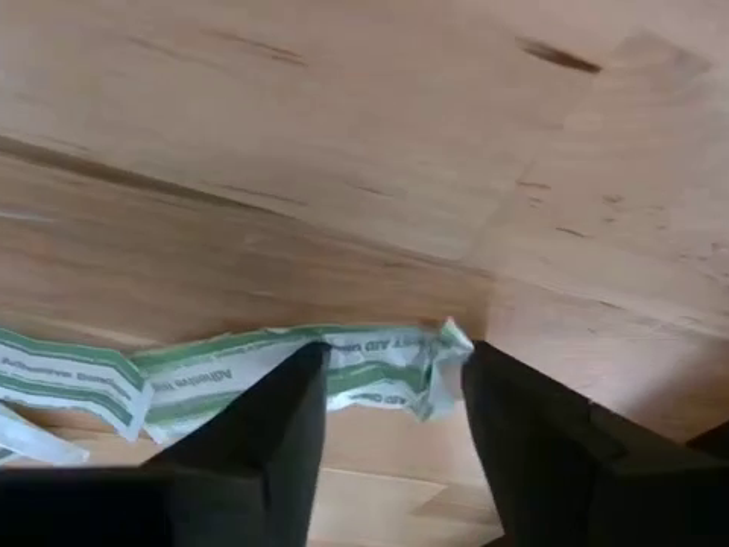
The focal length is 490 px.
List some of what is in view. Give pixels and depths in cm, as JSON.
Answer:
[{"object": "green-and-white strip", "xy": [366, 350], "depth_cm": 10.1}]

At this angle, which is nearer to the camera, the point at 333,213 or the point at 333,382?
the point at 333,213

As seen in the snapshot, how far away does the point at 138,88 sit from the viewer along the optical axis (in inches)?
2.35

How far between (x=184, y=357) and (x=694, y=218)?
9.5 cm

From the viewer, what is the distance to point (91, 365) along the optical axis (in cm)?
9.9

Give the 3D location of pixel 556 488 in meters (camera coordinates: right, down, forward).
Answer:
(0.026, 0.029, 0.067)

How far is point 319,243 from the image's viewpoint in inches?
3.17

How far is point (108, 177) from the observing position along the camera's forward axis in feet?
0.23

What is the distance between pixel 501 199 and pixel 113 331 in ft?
0.25

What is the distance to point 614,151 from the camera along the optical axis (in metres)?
0.07

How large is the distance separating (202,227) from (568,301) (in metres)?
0.07

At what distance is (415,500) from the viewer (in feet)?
0.53

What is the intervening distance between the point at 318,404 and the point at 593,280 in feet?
0.18

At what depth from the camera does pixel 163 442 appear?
11.6 cm

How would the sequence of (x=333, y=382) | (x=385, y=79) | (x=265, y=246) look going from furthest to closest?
1. (x=333, y=382)
2. (x=265, y=246)
3. (x=385, y=79)

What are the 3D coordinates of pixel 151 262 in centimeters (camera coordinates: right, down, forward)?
(-3.6, -0.2, 8.2)

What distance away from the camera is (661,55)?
0.200ft

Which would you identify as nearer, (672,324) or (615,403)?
(672,324)
